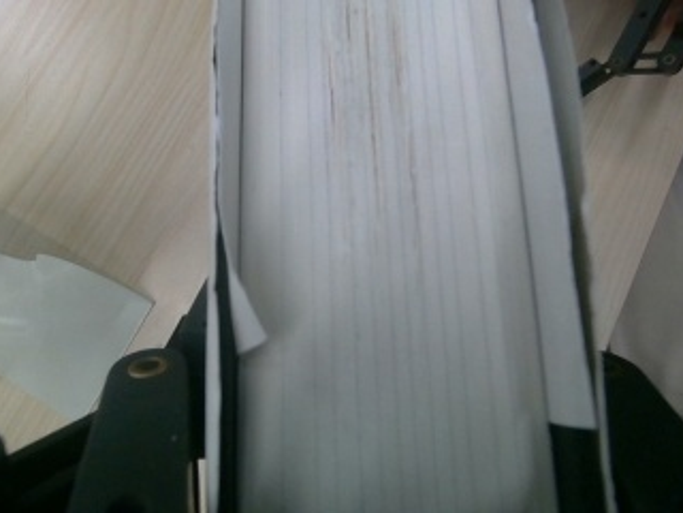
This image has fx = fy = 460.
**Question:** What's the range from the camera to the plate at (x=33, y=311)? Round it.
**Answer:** Close to 0.27 m.

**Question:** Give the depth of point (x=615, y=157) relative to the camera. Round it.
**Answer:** 0.30 m, roughly.

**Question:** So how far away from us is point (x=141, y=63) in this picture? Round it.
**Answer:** It's about 0.31 m away.

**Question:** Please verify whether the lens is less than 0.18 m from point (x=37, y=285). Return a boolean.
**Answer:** False

